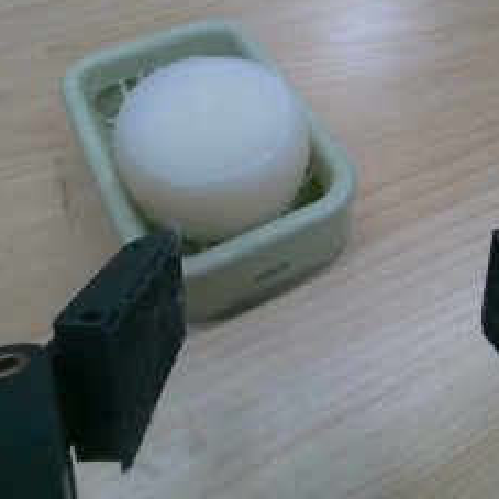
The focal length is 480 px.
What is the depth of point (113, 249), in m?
0.190
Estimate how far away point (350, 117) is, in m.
0.230
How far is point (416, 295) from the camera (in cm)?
18.0
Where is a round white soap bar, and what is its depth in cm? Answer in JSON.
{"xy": [212, 128], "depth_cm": 15.1}
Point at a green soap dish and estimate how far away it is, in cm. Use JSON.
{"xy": [236, 269], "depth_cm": 15.8}
